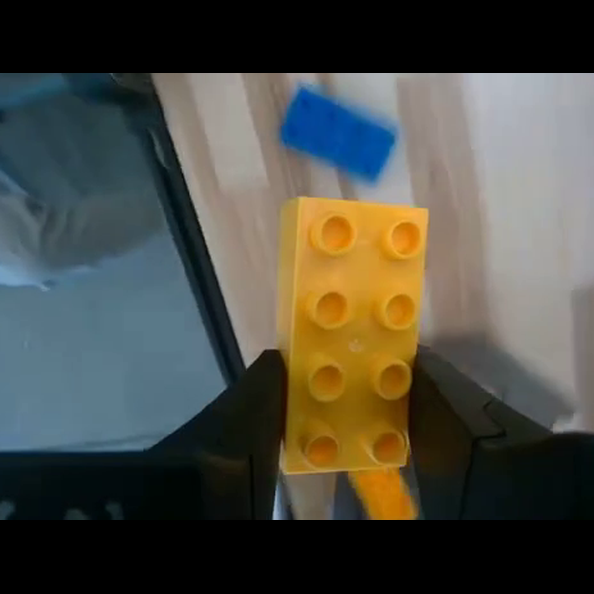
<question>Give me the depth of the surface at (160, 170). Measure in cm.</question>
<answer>Around 27 cm.</answer>
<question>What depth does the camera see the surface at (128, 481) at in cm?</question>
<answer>3 cm.</answer>
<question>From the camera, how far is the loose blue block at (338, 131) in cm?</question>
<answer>Roughly 25 cm.</answer>
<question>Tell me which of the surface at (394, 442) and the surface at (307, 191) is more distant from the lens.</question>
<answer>It would be the surface at (307, 191).</answer>
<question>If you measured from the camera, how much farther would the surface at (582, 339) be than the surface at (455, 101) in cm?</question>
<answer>Looks like 5 cm.</answer>
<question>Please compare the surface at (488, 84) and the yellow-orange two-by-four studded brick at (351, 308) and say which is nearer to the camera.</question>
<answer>Going with the yellow-orange two-by-four studded brick at (351, 308).</answer>
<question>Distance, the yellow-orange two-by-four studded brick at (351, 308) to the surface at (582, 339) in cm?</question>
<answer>I'd say 28 cm.</answer>
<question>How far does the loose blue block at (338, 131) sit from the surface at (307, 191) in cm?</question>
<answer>4 cm</answer>
